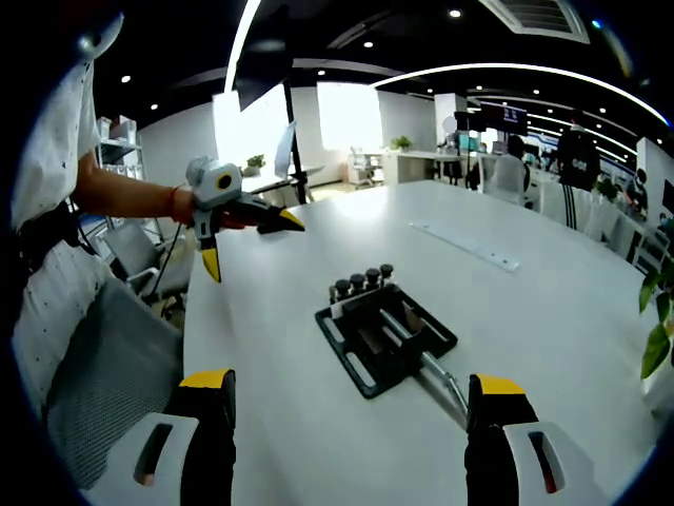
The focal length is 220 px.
Say which is nearer to the lens: the spot at (384, 157) or the spot at (419, 125). spot at (384, 157)
Say which is nearer to the lens: the spot at (440, 119) or the spot at (317, 284). spot at (317, 284)
Say which is nearer to the lens: the spot at (382, 234) or the spot at (272, 278). spot at (272, 278)
Distance of the spot at (203, 129) from the lens? In m, please. 2.97
What is the distance between the spot at (419, 125) and the spot at (382, 234), measured point to point? In m, please. 6.47
